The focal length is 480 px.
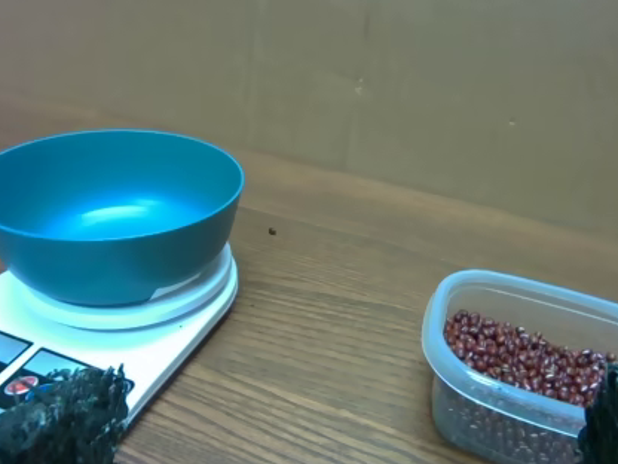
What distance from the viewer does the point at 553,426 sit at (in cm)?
22.9

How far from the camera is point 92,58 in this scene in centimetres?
71.5

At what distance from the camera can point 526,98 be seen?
0.522 meters

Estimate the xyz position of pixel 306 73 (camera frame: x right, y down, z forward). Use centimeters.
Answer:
(-0.2, -20.0, 60.7)

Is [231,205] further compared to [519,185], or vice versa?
[519,185]

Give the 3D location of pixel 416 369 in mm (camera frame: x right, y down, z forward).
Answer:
(78, 99, 345)

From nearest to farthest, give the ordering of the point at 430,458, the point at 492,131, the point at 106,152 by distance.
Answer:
1. the point at 430,458
2. the point at 106,152
3. the point at 492,131

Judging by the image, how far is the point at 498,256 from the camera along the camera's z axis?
0.489m

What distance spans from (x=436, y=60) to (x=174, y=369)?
432 mm

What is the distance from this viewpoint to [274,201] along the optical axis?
0.550 m

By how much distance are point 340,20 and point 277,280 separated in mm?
331

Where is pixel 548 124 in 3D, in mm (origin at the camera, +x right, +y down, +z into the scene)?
(276, -124, 524)

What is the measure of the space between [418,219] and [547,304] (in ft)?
0.787

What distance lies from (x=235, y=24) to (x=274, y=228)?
0.950ft

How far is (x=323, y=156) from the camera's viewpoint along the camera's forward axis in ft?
2.122

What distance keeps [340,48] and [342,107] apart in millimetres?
72

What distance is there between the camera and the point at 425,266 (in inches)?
18.13

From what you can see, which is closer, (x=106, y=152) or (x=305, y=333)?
(x=305, y=333)

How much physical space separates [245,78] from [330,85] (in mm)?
117

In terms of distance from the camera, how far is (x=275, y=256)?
0.454 meters

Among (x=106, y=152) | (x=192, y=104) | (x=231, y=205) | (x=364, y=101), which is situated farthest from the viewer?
(x=192, y=104)

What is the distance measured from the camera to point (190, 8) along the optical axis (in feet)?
2.058

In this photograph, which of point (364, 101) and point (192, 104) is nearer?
point (364, 101)
